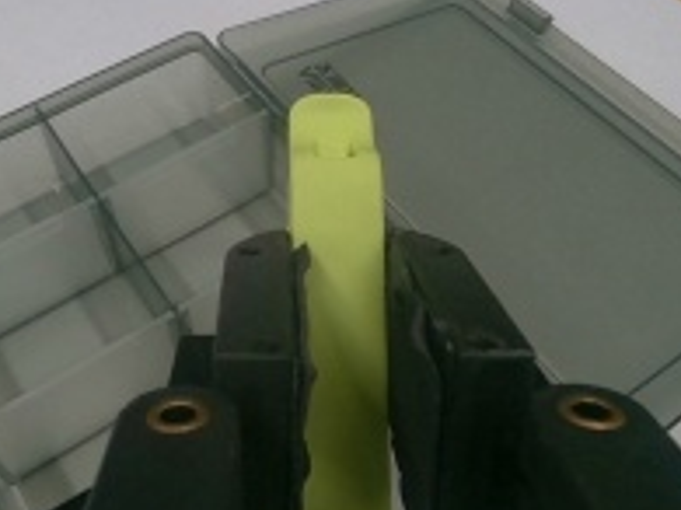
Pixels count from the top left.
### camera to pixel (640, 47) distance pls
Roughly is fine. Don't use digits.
Thirty-three centimetres

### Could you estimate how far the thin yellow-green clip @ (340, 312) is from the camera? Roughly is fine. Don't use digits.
Nine centimetres

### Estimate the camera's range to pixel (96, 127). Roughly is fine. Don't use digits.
Twenty-six centimetres

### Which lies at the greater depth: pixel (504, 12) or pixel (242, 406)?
Pixel (504, 12)

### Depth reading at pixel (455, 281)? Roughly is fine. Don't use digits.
Nine centimetres

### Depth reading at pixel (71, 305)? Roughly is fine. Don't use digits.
Twenty-five centimetres

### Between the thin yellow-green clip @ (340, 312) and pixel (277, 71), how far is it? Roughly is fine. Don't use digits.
Twenty-one centimetres

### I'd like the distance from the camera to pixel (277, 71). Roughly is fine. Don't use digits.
Twenty-nine centimetres

